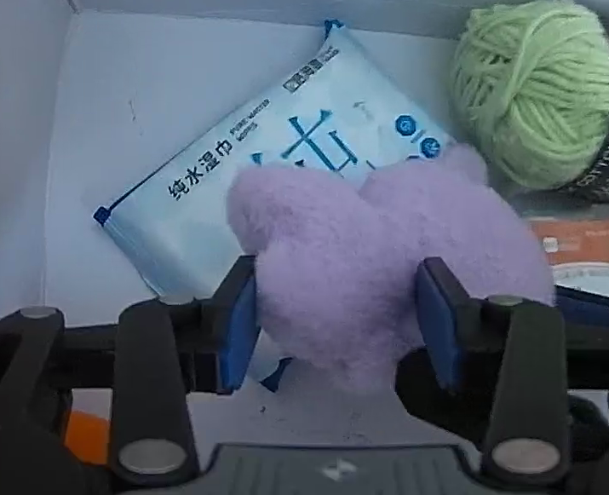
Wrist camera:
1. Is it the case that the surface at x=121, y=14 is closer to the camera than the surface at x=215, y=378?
no
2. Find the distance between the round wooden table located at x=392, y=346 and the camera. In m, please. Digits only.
no round wooden table visible
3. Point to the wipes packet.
x=180, y=227
